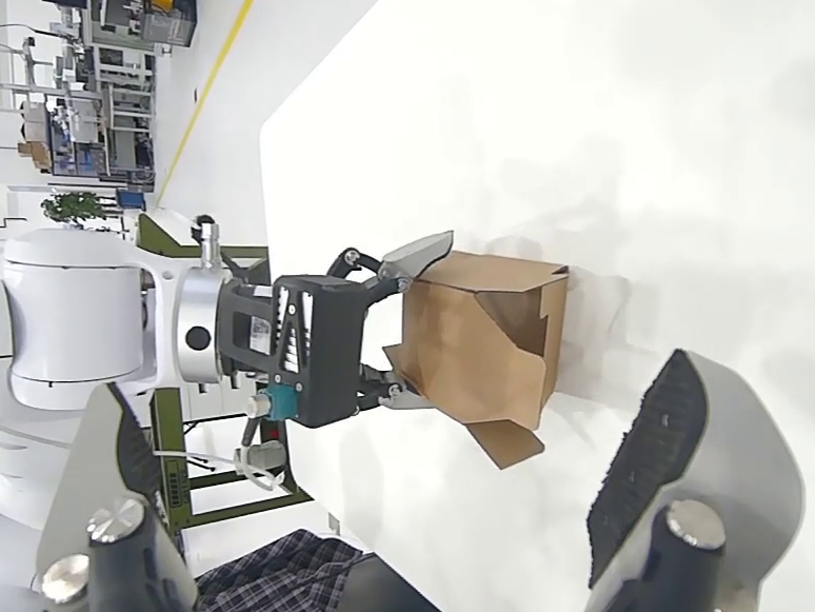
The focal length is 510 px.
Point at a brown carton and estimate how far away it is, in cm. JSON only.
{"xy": [481, 343], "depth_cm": 28.5}
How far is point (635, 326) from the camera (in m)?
0.280
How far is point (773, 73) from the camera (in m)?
0.201
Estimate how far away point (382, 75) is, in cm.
47.2
